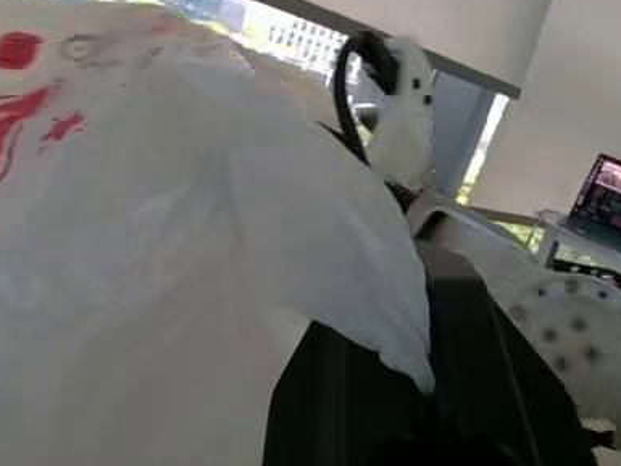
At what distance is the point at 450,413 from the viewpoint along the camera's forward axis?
0.205 ft

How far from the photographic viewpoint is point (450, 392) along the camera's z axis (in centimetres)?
6.4

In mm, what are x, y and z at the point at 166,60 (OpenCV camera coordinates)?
(-25, -31, 115)

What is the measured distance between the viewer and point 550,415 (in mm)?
64

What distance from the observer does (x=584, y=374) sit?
238mm

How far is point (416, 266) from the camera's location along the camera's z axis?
77 mm

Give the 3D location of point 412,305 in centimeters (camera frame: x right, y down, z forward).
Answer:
(1.1, 0.8, 7.1)

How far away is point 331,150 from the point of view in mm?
93

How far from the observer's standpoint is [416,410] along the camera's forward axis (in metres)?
0.066

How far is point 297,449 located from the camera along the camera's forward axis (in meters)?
0.063

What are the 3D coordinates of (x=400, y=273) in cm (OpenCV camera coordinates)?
(1.1, 0.5, 7.4)

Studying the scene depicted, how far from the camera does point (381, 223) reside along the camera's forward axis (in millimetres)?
80
